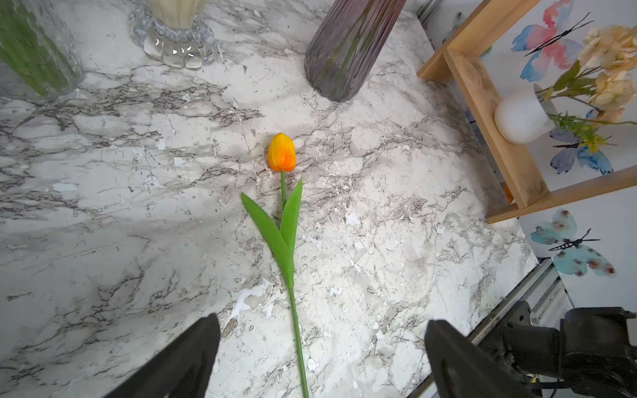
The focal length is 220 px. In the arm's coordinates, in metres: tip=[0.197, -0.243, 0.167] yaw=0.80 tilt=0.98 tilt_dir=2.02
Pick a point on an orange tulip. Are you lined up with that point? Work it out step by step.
Orange tulip: pixel (282, 155)
Spot straight below the gripper: (249, 318)
Error right in the picture ≈ 0.009 m
Error up in the picture ≈ 0.162 m
Picture right, in the arm's axes = (cos(yaw), sin(yaw)) = (cos(0.80), sin(0.80)) = (0.697, 0.717)
Picture up, in the arm's axes = (-sin(yaw), cos(yaw)) = (-0.717, 0.697)
Move = error right · picture right + error up · picture up = 0.009 · (0.697, 0.717) + 0.162 · (-0.717, 0.697) = (-0.110, 0.119) m
New position = tip + move = (0.197, -0.243) + (-0.110, 0.119) = (0.087, -0.124) m
Distance to move = √((-0.110)² + 0.119²) = 0.162 m
Lined up (within 0.02 m)? 0.162 ≥ 0.02, so no
